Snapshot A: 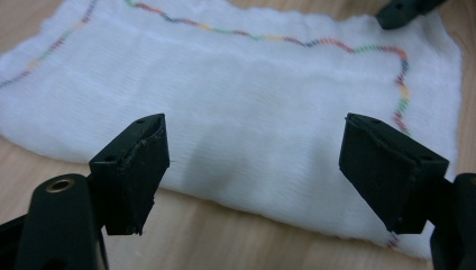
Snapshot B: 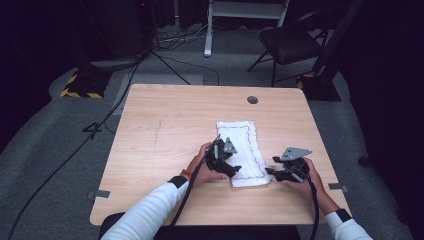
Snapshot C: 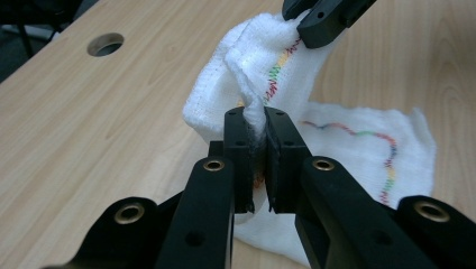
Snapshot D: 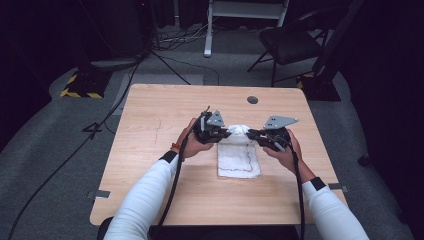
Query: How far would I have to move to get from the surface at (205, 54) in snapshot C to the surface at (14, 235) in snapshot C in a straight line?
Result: 9.7 inches
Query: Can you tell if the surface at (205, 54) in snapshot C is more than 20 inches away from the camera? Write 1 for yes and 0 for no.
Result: 0
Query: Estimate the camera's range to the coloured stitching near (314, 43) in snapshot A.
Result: Maybe 6.5 inches.
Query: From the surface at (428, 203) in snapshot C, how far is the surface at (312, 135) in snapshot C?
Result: About 6.2 inches.
